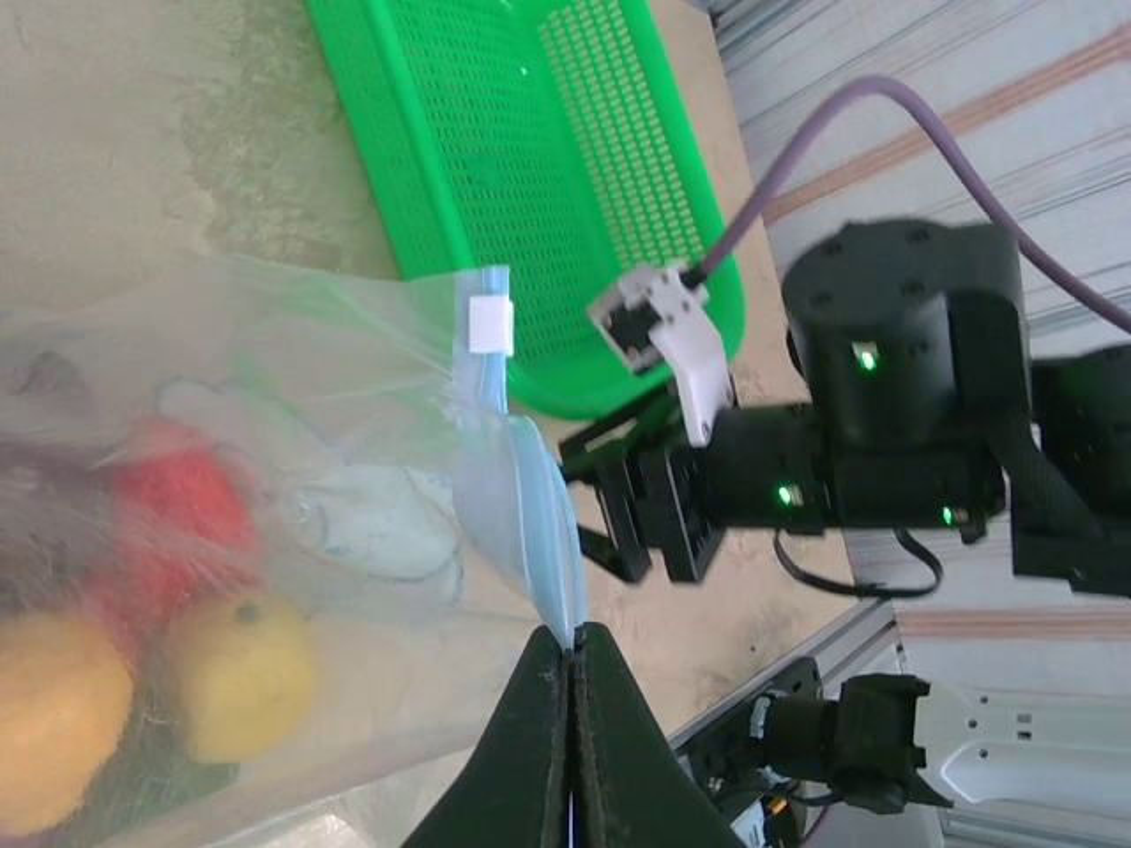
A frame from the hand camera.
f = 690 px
### Ignoring left and right, is the bag at x=288, y=537 up or down from the yellow fruit at x=241, y=672 in the picture?
Up

### Down or up: in the picture, where is the yellow fruit at x=241, y=672 compared with the red fruit at x=186, y=539?
Down

